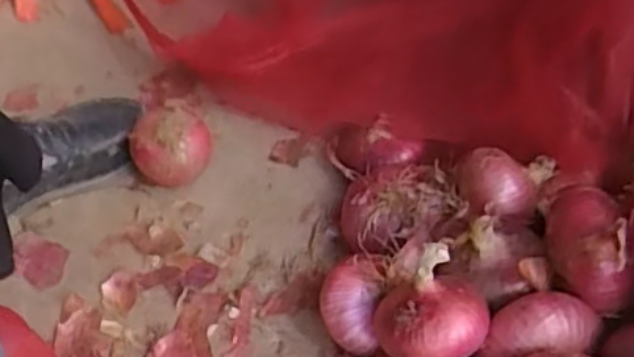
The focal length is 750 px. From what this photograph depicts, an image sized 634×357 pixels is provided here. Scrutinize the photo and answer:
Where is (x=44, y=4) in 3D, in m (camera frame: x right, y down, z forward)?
(-0.341, -0.218, 0.927)

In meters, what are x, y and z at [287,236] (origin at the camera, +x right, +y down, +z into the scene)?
(-0.028, 0.054, 0.705)

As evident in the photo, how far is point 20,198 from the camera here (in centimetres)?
69.2

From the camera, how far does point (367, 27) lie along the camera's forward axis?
79.0cm

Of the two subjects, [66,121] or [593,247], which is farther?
[66,121]

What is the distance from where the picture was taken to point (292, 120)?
798 mm

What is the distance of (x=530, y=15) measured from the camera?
74.2cm

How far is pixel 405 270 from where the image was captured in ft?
1.990

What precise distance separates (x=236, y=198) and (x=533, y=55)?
317 mm

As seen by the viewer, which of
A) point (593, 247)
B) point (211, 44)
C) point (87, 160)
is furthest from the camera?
point (211, 44)

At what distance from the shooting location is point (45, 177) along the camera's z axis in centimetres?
70.4

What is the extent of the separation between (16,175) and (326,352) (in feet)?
0.972

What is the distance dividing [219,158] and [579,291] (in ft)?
1.227

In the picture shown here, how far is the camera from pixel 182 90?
2.717 ft

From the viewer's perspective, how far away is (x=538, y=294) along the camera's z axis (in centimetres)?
57.1

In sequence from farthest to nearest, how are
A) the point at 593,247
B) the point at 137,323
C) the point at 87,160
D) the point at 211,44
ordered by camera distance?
the point at 211,44, the point at 87,160, the point at 137,323, the point at 593,247

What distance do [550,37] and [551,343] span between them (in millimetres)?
329

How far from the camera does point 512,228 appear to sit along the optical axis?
0.618 metres

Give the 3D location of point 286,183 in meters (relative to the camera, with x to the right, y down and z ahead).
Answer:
(-0.031, 0.005, 0.758)

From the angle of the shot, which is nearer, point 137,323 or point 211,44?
point 137,323

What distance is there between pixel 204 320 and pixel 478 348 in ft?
0.756

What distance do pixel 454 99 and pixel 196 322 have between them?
1.112 feet

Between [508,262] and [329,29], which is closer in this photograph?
[508,262]
